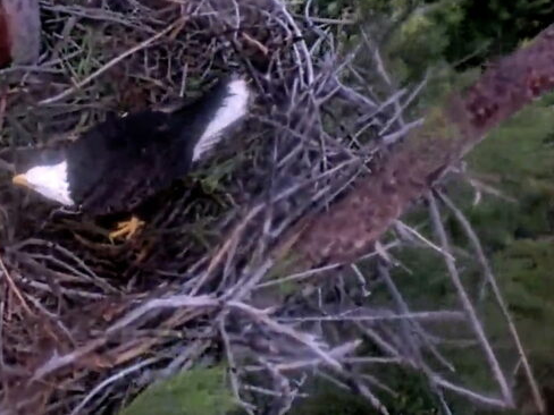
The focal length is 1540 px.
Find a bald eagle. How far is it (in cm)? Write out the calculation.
Position in the image: (137, 154)
Endpoints: (47, 197), (249, 98)
Span in the image = sqrt((249 - 47)^2 + (197 - 98)^2) = 225 px
Physical span ≈ 72.4 cm
Distance = focal length * physical span / span in the image = 1540 * 72.4 / 225 = 495.5 cm
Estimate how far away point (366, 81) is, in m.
5.230
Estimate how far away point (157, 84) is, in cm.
542.5
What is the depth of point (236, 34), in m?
5.172
